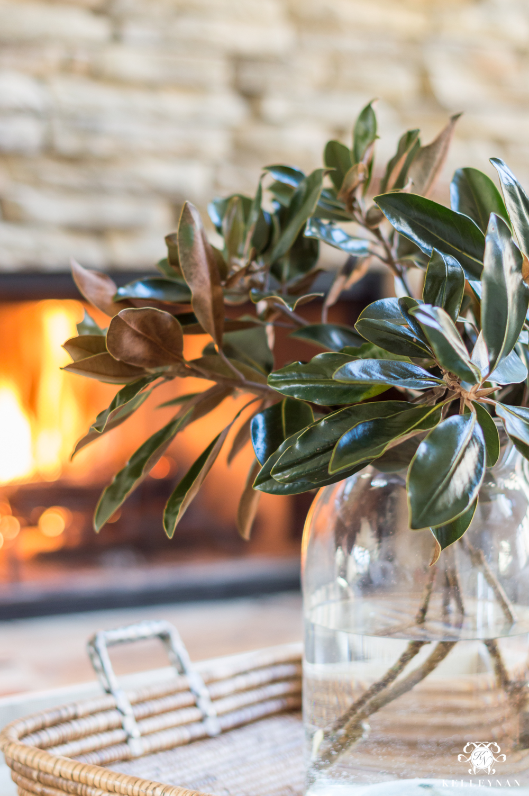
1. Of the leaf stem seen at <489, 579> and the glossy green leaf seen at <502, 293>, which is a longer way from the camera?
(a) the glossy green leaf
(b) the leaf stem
(b)
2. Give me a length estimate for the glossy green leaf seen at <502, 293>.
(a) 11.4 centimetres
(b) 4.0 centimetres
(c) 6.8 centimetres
(a)
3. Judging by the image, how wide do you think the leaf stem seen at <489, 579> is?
0.9 centimetres
